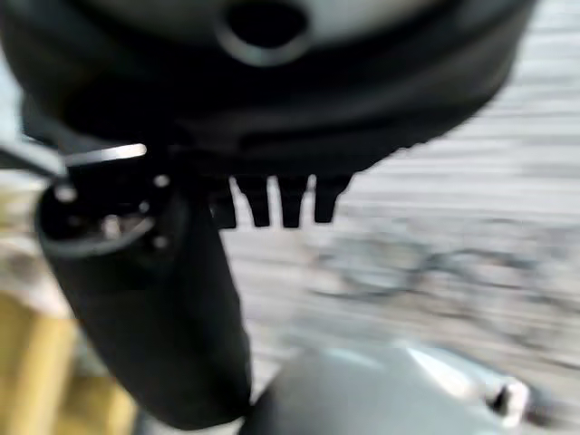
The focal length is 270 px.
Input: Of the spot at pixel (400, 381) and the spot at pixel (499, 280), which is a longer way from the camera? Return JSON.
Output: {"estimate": "spot at pixel (499, 280)"}
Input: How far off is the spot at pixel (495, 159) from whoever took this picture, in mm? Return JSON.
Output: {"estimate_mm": 558}
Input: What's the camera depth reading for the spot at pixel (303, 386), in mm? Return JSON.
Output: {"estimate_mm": 112}
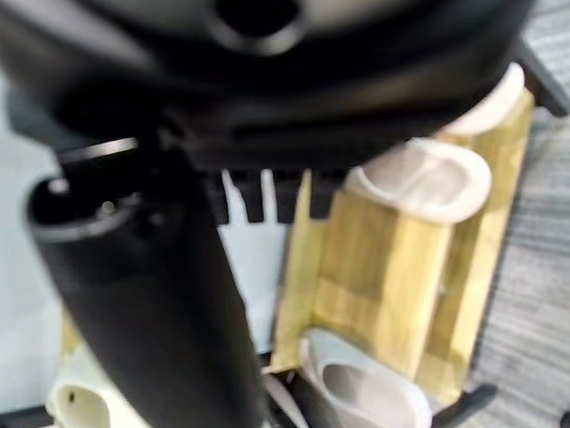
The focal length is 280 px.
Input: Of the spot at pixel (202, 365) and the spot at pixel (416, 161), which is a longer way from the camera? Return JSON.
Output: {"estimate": "spot at pixel (416, 161)"}
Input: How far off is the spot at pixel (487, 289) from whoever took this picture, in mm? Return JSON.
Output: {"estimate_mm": 514}
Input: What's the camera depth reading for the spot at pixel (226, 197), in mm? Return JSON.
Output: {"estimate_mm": 127}
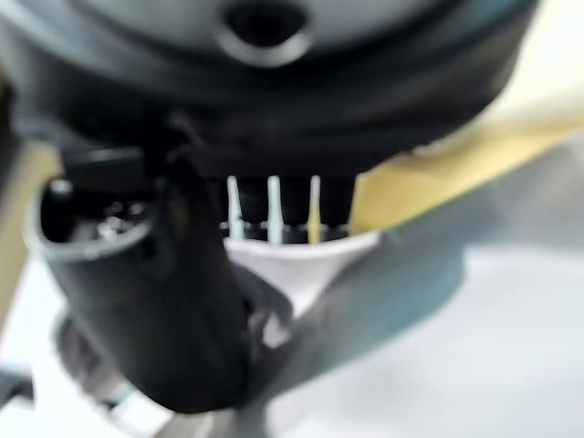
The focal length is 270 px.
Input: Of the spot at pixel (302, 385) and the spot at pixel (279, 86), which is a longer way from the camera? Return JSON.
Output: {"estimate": "spot at pixel (302, 385)"}
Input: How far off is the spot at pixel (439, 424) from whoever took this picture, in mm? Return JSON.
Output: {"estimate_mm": 70}
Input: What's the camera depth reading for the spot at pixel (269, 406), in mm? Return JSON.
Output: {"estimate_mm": 88}
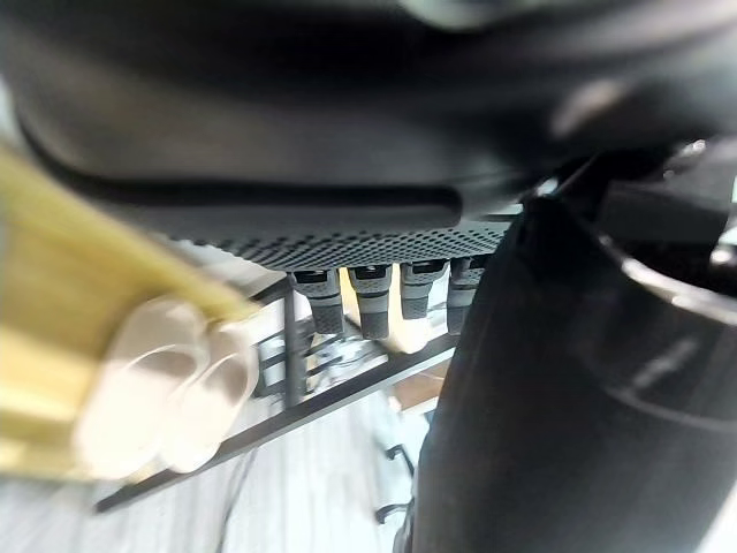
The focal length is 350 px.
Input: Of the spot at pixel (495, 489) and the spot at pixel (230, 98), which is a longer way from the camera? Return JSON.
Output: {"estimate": "spot at pixel (495, 489)"}
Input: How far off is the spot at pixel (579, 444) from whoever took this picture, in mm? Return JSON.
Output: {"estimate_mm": 61}
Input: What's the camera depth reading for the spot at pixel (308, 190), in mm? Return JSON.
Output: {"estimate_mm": 61}
